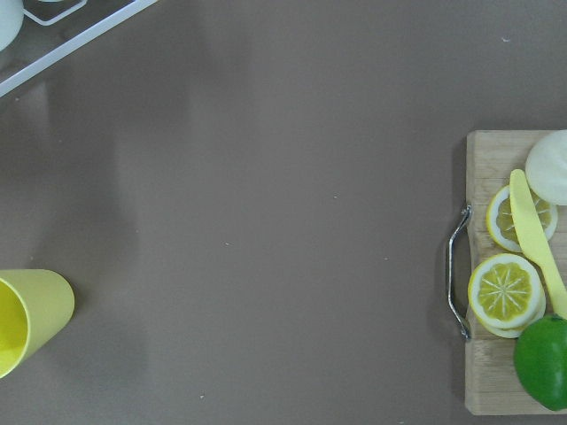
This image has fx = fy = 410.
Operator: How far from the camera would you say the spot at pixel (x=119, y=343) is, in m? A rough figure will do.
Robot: About 0.36 meters
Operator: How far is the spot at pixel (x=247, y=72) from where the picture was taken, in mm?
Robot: About 357 millimeters
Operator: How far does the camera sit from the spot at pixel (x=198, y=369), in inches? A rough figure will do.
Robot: About 14 inches
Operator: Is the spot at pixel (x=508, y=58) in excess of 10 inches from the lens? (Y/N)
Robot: Y
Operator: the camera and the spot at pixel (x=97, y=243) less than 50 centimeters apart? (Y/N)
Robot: Y
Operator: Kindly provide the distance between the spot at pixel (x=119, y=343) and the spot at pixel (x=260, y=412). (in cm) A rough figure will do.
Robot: About 14 centimeters
